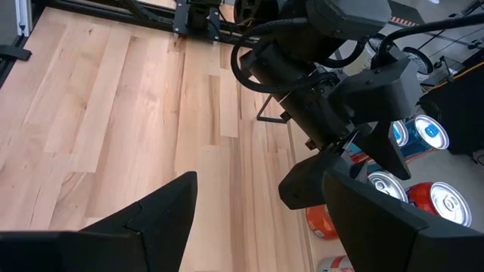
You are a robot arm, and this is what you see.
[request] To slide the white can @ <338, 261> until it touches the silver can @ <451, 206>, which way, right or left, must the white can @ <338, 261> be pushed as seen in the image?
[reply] Right
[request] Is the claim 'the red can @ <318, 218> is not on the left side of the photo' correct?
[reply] Yes
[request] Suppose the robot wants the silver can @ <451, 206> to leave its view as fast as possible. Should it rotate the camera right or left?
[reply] Left
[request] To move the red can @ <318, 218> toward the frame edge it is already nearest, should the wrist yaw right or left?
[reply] Left
